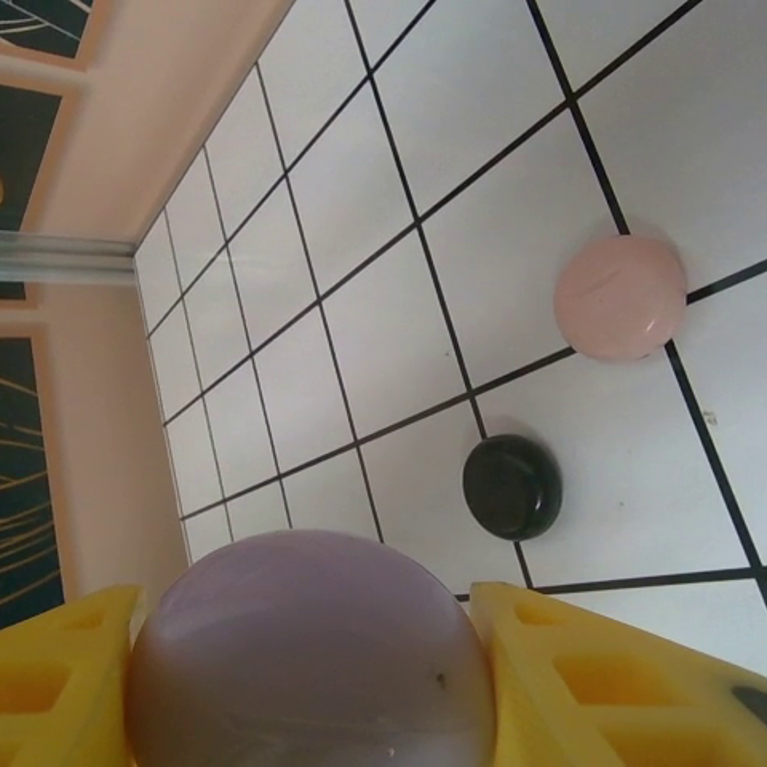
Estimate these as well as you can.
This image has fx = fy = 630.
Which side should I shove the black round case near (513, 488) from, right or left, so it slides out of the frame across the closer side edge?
left
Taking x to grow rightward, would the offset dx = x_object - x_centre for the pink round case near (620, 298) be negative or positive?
positive
